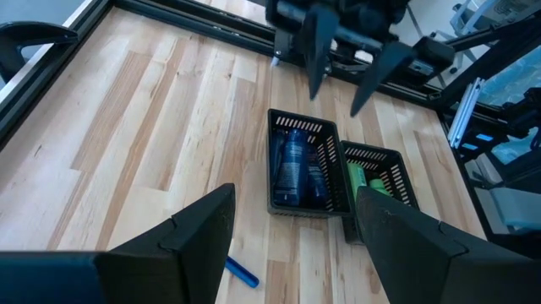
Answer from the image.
Q: Please tell me how far I should go up or down in the gripper frame to center on the dark blue tube at (233,266). No need to be exact.
A: Nudge it 17 centimetres down.
Q: Is the dark blue tube at (233,266) leftward or rightward of the gripper?
A: Easy: left.
Q: At what distance from the camera does the blue bottle at (290,186) appear? No need to be exact.
A: Depth: 36 centimetres.
Q: 21 centimetres forward along the gripper axis — would that still leave it short of the dark blue tube at (233,266)?
A: No.
